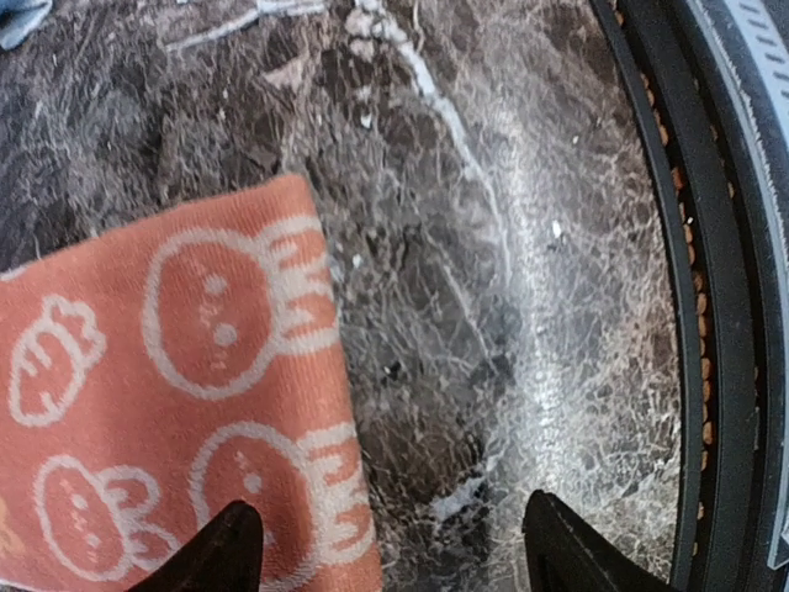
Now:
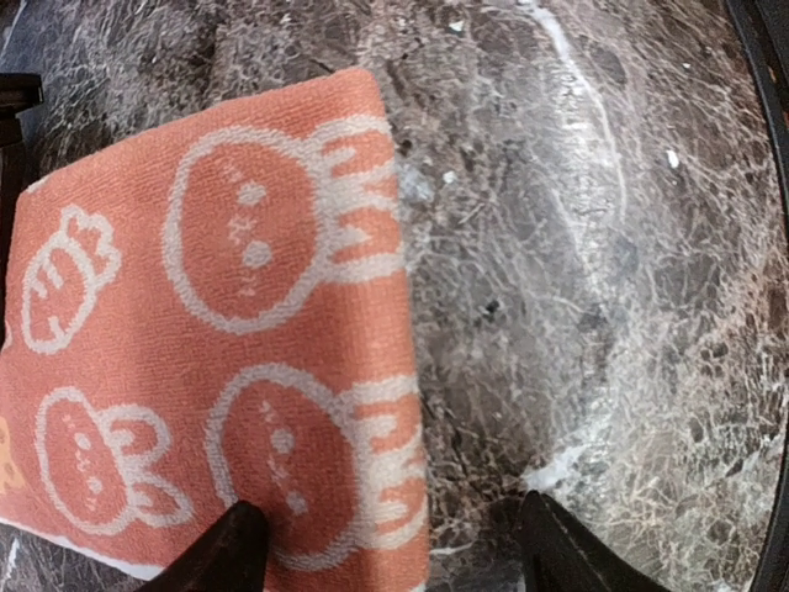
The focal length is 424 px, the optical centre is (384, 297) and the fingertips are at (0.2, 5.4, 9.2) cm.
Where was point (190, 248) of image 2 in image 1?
[168, 331]
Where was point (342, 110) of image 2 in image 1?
[283, 212]
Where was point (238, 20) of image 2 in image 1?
[181, 112]
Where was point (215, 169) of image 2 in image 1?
[182, 265]
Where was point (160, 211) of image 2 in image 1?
[138, 300]
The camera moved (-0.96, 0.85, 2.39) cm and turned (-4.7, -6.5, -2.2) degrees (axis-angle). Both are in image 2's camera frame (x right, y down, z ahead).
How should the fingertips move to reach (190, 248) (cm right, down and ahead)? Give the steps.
Same point in image 1: (168, 331)
Lens distortion: too large to triangulate
Depth ≈ 9.0 cm
Right of the camera ≈ -4.4 cm
Down from the camera ≈ -1.1 cm
From the fingertips = (right, down, depth) − fingertips = (-4.4, -1.1, 9.0) − (0.2, 5.4, 9.2) = (-4.6, -6.5, -0.2) cm
Would closing now pinch that exact spot? no
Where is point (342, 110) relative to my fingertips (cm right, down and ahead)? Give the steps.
Same point in image 1: (283, 212)
Lens distortion: too large to triangulate
Depth ≈ 8.3 cm
Right of the camera ≈ -0.9 cm
Down from the camera ≈ -3.9 cm
From the fingertips = (right, down, depth) − fingertips = (-0.9, -3.9, 8.3) − (0.2, 5.4, 9.2) = (-1.1, -9.3, -0.9) cm
Would closing now pinch that exact spot? no
